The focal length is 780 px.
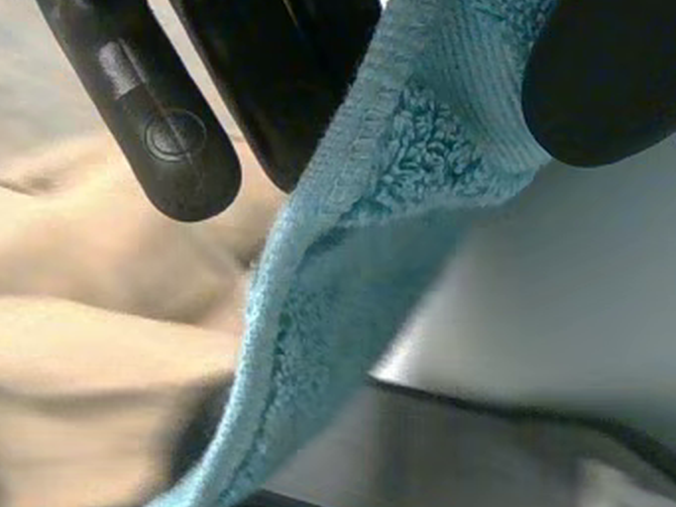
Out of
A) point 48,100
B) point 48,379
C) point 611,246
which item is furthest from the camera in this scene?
point 48,100

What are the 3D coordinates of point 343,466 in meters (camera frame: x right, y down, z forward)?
(0.002, 0.065, 0.245)

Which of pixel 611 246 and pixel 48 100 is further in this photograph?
pixel 48 100

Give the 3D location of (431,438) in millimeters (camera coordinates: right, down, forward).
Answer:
(26, 52, 221)

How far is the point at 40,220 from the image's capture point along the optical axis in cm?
35.8

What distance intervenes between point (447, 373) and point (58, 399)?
0.491 feet

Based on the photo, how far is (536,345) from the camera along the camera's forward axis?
0.710 feet

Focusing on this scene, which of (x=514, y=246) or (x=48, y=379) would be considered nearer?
(x=514, y=246)

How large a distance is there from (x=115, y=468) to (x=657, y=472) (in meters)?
0.225

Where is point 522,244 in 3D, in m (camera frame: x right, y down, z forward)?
(0.057, -0.003, 0.237)

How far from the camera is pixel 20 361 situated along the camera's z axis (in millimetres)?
303

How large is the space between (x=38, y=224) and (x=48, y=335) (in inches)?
2.84

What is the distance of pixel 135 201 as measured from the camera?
0.334 m

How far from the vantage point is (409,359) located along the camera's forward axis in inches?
9.70

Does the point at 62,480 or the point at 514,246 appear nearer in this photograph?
the point at 514,246

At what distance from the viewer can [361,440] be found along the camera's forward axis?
0.242 metres

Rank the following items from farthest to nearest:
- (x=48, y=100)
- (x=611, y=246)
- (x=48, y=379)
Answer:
(x=48, y=100), (x=48, y=379), (x=611, y=246)

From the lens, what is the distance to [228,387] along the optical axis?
273 millimetres

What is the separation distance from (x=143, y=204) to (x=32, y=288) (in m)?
0.060

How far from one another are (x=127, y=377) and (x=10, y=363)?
0.051m

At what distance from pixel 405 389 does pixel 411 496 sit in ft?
0.104

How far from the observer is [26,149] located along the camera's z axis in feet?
1.804

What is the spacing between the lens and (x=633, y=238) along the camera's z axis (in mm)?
206
